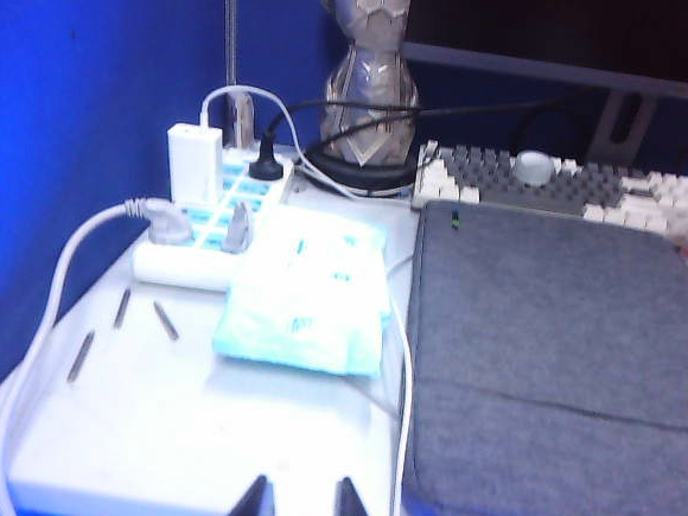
Question: Say how far the tool tip is from the pale teal plastic packet at x=304, y=297.
[A] 164 millimeters
[B] 287 millimeters
[C] 93 millimeters
Answer: B

Question: Horizontal alignment with the white power strip at x=210, y=218 requires moving which way, left or right?
[A] left
[B] right
Answer: A

Question: Does the TCP fall short of the white power strip at x=210, y=218 after 200 millimeters along its heading?
[A] Yes
[B] No
Answer: A

